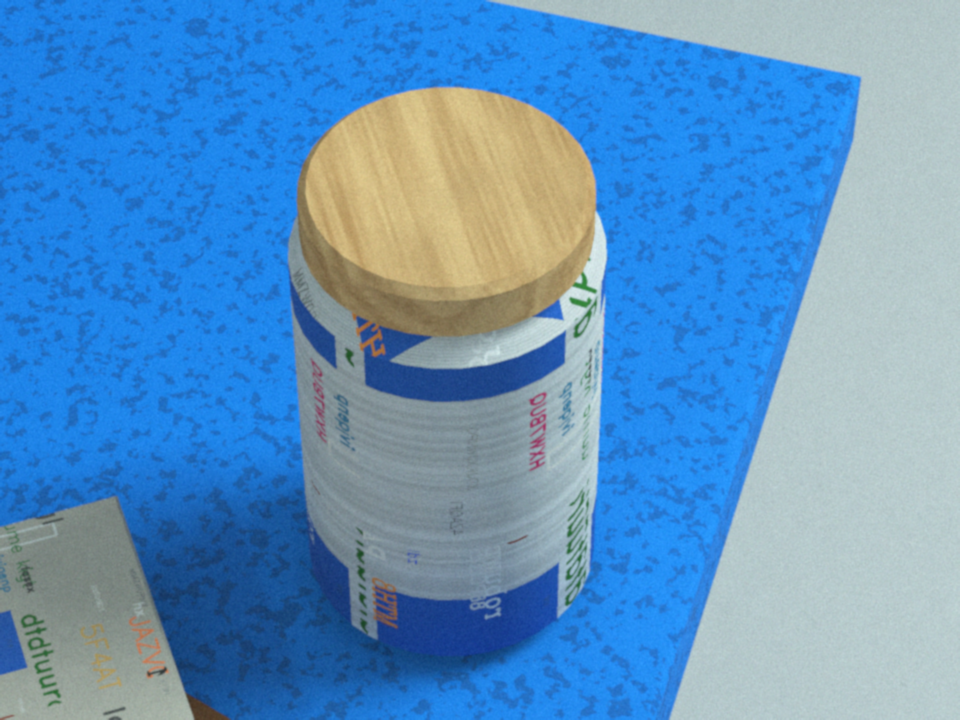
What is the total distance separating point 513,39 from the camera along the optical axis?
2.768 feet

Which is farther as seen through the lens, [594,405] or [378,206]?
[594,405]

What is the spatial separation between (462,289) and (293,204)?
0.204m

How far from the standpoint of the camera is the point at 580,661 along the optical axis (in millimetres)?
699

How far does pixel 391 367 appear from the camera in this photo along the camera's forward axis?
61.8 cm

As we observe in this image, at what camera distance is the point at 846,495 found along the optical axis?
59.16 inches

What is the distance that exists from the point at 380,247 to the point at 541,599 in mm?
116

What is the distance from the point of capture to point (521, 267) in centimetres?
60.7

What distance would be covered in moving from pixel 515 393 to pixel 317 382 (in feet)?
0.150

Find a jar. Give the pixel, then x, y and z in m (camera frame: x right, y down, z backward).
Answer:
(449, 367), at (-0.006, 0.002, -0.615)

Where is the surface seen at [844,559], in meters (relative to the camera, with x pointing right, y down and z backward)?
(0.183, 0.100, -1.475)

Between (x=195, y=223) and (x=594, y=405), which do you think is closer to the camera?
(x=594, y=405)

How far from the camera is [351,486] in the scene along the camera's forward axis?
657mm

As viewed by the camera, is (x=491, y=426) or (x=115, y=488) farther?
(x=115, y=488)

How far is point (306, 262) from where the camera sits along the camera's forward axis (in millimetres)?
626

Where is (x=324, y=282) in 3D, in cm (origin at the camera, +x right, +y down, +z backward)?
(-3.3, -1.6, -61.9)

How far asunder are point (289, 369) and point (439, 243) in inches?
6.15

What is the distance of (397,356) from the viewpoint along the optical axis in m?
0.616
